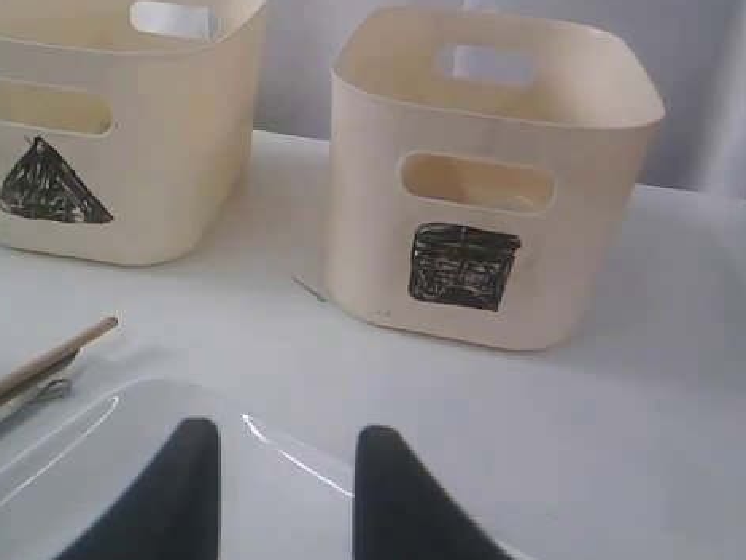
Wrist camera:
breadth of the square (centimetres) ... 5.1
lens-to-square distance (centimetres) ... 40.1
